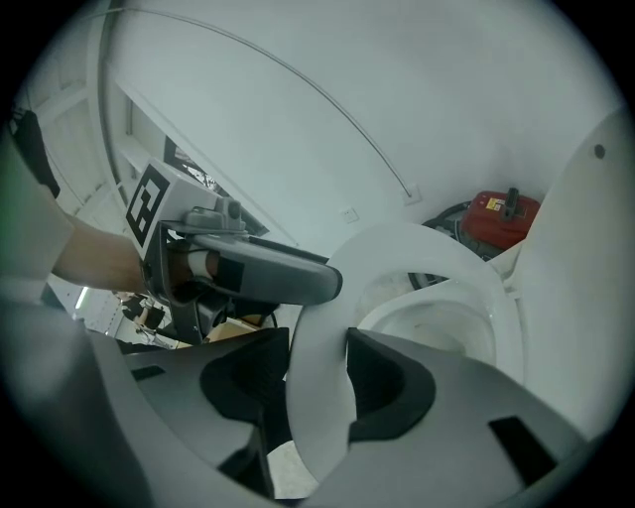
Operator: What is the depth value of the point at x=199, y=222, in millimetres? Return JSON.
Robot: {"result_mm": 93}
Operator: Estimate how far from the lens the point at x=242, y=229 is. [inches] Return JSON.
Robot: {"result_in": 5.9}
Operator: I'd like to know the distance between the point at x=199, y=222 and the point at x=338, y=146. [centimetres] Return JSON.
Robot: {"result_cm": 65.1}
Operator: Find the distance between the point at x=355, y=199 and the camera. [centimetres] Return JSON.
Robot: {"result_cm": 73.2}
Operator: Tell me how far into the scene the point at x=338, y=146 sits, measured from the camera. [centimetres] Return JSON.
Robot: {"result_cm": 54.7}
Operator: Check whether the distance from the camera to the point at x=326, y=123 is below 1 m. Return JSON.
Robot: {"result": true}
